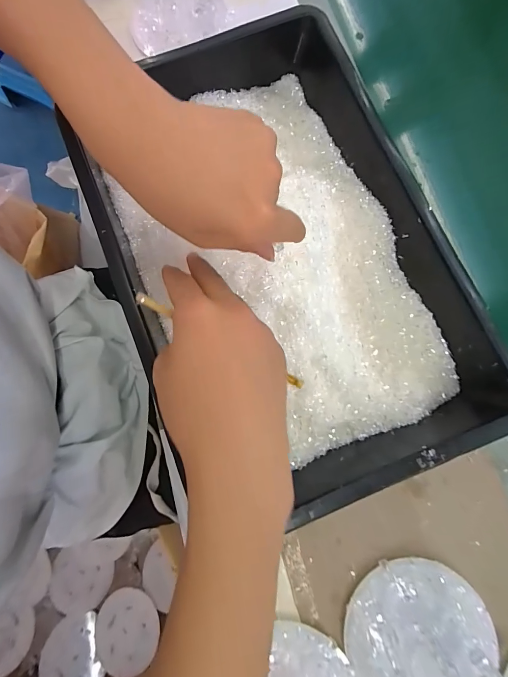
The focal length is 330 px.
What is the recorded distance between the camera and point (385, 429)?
0.331 m

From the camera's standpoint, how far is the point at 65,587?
76.4cm

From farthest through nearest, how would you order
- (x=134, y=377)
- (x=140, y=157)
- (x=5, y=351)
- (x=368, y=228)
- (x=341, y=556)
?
(x=134, y=377) → (x=341, y=556) → (x=368, y=228) → (x=5, y=351) → (x=140, y=157)

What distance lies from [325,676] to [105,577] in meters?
0.624

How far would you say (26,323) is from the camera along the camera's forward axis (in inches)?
12.04

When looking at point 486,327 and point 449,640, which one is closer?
point 486,327

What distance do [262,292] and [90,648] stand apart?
86.2 centimetres

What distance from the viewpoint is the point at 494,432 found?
29.1 centimetres

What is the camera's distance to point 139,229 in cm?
30.8

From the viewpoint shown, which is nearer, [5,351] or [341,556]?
[5,351]

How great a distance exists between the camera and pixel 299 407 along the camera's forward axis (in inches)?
13.29

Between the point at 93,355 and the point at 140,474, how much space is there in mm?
162

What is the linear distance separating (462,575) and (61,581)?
0.779 metres

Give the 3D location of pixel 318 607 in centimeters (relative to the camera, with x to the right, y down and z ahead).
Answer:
(5.2, 23.6, 36.3)

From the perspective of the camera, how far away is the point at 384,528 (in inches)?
14.85

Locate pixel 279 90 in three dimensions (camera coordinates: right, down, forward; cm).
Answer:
(2.8, -28.7, 34.0)

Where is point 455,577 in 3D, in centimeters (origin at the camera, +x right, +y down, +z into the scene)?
(17.6, 20.7, 37.3)

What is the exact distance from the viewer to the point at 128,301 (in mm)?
259

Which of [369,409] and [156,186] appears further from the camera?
[369,409]

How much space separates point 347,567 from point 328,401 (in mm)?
157

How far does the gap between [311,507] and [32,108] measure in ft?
4.963

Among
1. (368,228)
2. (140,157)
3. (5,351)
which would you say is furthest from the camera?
(368,228)

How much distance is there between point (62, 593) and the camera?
2.503 ft
